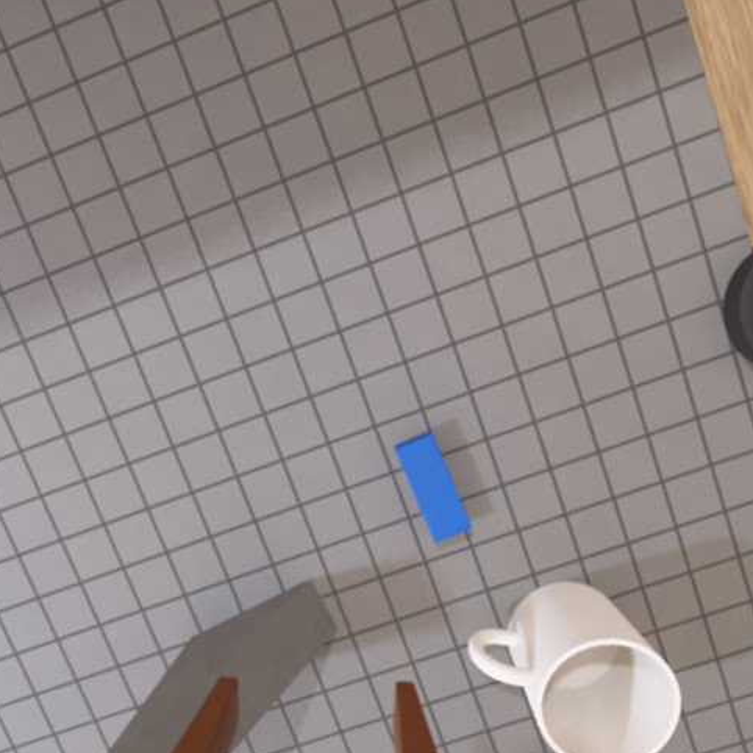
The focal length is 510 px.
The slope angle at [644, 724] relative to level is 90°.
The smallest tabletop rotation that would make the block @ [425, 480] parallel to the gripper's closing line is 64°.
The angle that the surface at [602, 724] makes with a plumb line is 0°.
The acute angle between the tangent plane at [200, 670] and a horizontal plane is 90°.
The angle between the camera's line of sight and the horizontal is 87°.
